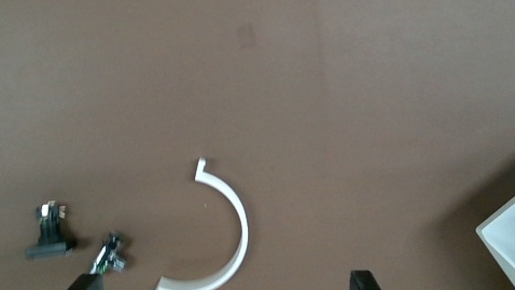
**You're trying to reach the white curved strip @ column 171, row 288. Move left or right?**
left

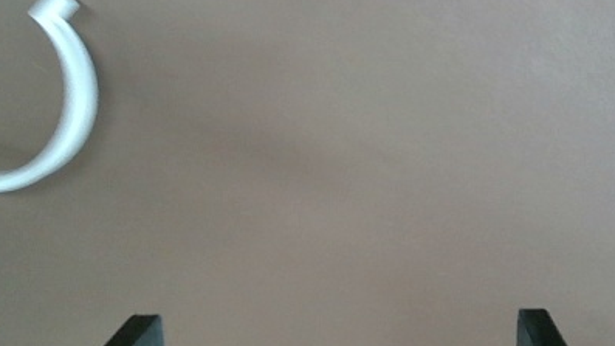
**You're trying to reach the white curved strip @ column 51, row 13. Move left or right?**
left

